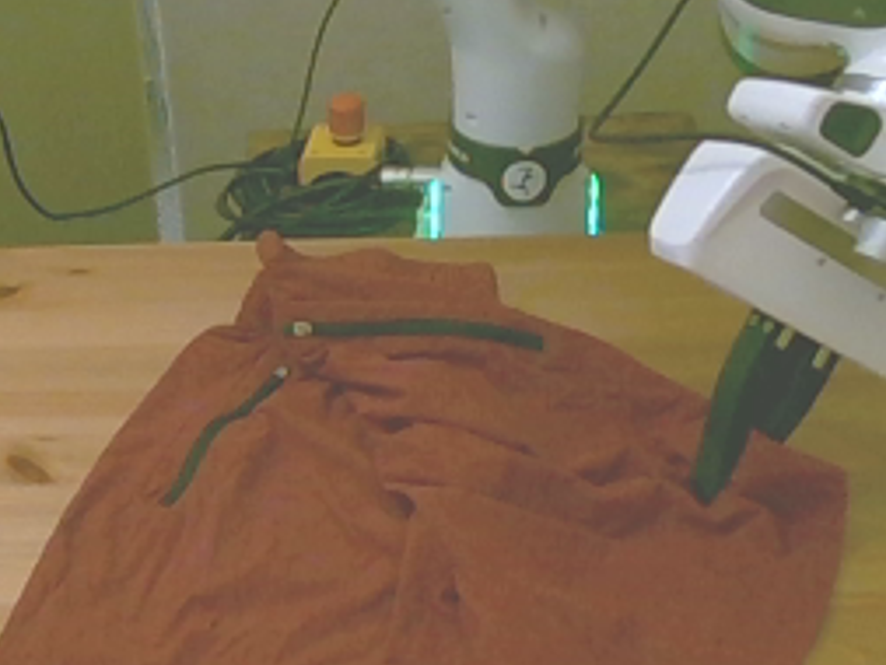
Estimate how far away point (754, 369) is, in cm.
69.6
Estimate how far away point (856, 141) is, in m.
0.65
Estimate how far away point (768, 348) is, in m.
0.69
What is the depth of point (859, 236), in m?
0.68
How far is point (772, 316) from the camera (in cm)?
69.1
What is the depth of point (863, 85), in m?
0.67
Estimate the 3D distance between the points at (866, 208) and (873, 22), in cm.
8.9
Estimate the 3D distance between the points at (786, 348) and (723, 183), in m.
0.10
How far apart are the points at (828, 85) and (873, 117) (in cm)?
15.4
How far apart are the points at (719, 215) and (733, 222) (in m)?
0.01
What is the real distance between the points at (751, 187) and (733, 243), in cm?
2.9
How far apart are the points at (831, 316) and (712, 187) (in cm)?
10.0
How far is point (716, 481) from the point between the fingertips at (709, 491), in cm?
1.6
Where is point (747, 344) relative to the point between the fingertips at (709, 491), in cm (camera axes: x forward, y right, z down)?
-1.5, 1.5, -7.8
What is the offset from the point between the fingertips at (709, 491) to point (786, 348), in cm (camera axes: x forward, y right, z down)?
-2.5, 3.2, -7.6
